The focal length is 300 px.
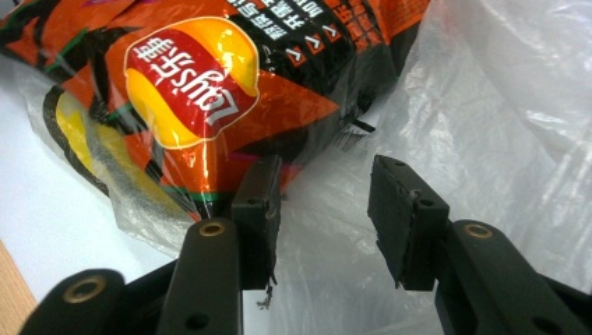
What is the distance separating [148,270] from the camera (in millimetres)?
136

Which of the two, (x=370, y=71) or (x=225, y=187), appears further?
(x=370, y=71)

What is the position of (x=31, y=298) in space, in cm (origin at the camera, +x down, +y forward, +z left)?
(5.9, 13.5, 11.8)

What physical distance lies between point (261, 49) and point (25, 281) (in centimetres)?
15.0

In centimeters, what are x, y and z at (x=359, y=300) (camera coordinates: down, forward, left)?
(5.6, 12.6, -2.7)

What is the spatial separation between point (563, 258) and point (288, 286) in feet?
0.388

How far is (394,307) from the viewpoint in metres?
0.124

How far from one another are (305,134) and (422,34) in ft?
0.417

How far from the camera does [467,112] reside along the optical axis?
16.5 cm

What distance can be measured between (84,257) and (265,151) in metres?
0.112

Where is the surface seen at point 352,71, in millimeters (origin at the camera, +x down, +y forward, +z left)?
(-40, 127, -24)

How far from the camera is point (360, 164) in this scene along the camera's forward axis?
0.506 feet

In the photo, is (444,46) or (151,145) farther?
(444,46)

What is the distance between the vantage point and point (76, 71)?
12.8 centimetres

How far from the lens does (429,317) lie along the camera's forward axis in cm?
12.2

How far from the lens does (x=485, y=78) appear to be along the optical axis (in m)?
0.175

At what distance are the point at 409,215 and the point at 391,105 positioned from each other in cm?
10.7

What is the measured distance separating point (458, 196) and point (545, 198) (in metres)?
0.039

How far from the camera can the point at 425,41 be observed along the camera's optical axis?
0.622 feet

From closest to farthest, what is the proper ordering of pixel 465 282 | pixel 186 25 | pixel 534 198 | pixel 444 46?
pixel 465 282
pixel 186 25
pixel 534 198
pixel 444 46

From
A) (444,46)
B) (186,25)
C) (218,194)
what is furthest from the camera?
(444,46)

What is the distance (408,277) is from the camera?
79 mm

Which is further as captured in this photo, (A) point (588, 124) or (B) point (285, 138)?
(A) point (588, 124)
